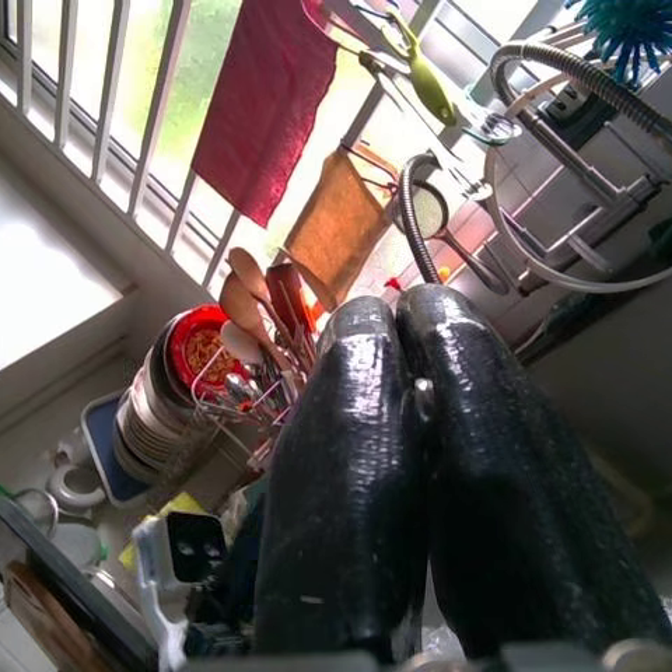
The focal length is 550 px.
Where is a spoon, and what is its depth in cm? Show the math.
Position in the image: (237, 301)
Endpoints: (224, 285), (288, 370)
Span in pixels = √((288 − 224)² + (370 − 285)²) = 106 px
Real span ≈ 15.8 cm
Depth = focal length × real span ÷ span in pixels = 550 × 15.8 ÷ 106 = 82.0 cm
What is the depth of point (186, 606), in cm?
24.7
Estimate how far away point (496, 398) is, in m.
0.063
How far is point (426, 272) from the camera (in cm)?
47.3
